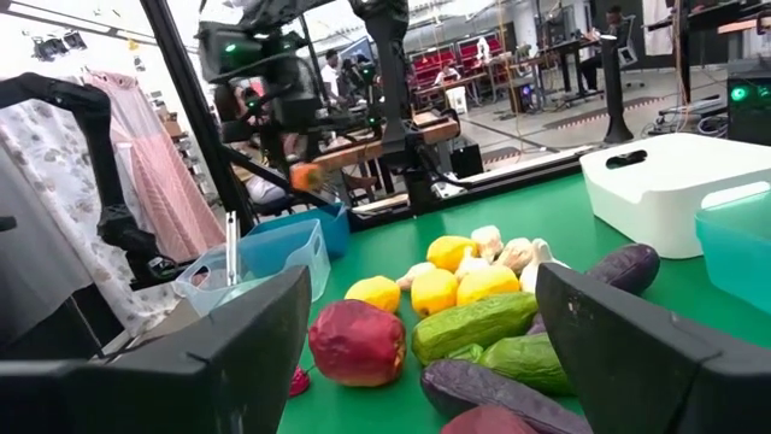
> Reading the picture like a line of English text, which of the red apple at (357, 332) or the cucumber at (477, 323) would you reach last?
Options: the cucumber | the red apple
the cucumber
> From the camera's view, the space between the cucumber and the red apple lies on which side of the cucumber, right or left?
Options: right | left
left
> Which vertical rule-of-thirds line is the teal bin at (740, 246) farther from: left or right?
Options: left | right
left
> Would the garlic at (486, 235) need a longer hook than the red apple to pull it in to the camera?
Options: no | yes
yes
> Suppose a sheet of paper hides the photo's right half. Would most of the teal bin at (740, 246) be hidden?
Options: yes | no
yes
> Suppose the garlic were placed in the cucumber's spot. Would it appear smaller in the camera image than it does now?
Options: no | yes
no
